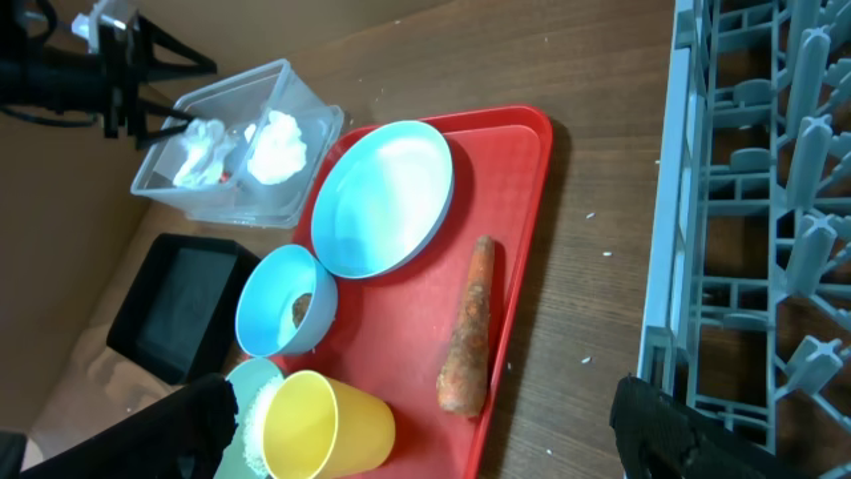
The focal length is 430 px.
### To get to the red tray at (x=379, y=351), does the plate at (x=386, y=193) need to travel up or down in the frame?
Down

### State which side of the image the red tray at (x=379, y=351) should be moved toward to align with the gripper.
Right

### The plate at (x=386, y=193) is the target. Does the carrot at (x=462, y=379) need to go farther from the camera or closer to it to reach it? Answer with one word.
Farther

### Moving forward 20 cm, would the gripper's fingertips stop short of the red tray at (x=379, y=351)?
Yes

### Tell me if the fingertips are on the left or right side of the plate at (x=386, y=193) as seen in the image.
Right

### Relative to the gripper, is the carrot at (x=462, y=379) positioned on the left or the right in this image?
Right

